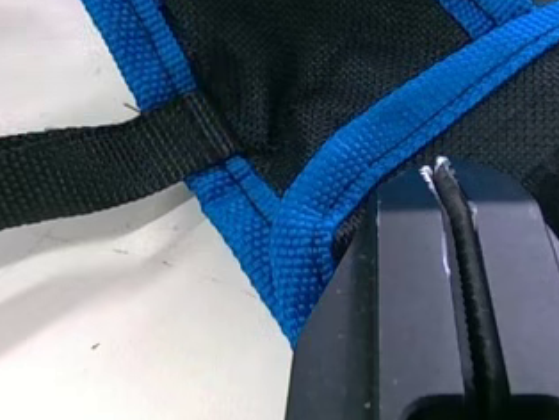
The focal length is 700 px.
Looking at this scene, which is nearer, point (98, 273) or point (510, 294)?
point (510, 294)

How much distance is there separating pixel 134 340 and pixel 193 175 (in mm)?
31

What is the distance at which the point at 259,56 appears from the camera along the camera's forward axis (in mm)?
131

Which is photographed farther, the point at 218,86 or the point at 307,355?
the point at 218,86

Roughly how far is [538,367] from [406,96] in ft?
0.204

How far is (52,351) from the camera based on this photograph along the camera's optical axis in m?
0.131

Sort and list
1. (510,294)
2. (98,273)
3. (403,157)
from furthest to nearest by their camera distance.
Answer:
(98,273) > (403,157) > (510,294)

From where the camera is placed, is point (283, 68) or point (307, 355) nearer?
point (307, 355)

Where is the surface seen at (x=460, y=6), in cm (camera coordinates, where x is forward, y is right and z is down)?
(12.6, 3.4, -3.8)

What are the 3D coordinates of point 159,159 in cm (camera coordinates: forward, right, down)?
(13.4, -2.2, -1.0)

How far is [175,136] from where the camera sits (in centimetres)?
13.4

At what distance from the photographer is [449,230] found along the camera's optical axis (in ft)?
0.245

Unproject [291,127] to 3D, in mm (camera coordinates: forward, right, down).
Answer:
(129, 2, -15)

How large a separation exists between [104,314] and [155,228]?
18 mm

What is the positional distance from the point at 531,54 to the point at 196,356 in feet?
0.248

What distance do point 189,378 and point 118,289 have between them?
0.89 inches

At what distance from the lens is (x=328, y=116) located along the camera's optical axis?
0.127 meters

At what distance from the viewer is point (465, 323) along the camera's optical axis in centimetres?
6.4

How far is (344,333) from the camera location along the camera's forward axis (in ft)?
0.220

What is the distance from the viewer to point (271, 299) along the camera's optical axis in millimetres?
120

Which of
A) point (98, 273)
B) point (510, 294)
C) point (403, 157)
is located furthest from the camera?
point (98, 273)

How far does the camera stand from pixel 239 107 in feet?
0.433

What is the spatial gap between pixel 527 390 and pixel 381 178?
2.09 inches
